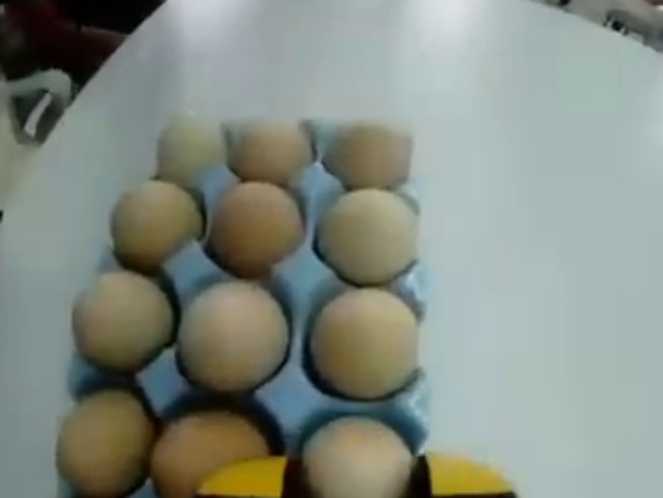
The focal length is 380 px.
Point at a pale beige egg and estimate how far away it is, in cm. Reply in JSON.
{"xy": [257, 222], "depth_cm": 13.9}
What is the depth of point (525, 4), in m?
0.393
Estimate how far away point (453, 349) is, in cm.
16.7
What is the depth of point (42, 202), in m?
0.199
